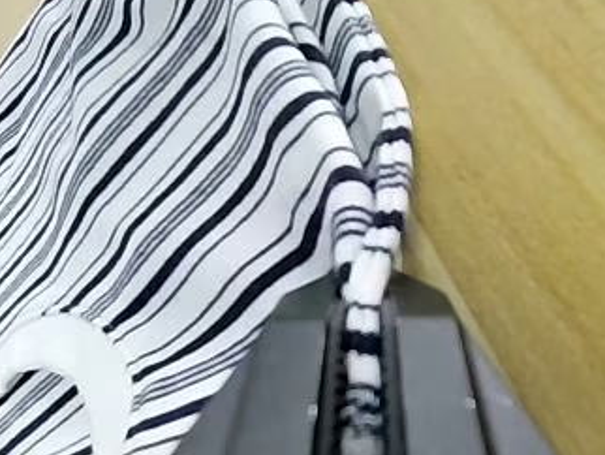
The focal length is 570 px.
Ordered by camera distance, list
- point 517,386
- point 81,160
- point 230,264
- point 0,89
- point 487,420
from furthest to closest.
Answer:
1. point 0,89
2. point 81,160
3. point 230,264
4. point 517,386
5. point 487,420

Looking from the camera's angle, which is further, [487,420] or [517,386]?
[517,386]

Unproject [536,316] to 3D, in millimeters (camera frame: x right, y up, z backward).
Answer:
(39, -15, -91)

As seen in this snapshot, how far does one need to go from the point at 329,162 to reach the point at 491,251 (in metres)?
0.04

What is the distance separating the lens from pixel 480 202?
10.2 cm

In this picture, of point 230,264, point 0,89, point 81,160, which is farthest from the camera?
point 0,89

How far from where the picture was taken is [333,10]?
0.452ft

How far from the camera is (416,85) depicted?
11.8 cm

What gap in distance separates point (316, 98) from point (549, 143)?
5.0 centimetres

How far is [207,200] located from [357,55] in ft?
0.17

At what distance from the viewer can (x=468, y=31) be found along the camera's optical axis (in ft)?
0.37

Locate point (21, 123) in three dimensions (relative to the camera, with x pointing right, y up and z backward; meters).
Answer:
(-0.116, 0.044, -0.248)

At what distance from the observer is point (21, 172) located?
240mm

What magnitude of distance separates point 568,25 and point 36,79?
8.47 inches

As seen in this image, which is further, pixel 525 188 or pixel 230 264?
pixel 230 264

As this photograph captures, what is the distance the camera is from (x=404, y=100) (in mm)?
117

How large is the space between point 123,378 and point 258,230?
5.9cm

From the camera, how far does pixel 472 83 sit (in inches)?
4.31

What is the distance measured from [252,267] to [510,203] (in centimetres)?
5.8

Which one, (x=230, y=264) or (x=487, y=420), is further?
(x=230, y=264)

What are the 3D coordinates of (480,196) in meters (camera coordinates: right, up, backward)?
(0.033, 0.006, -0.103)

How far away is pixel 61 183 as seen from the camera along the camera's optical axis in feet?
0.69

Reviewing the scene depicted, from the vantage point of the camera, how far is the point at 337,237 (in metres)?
0.10
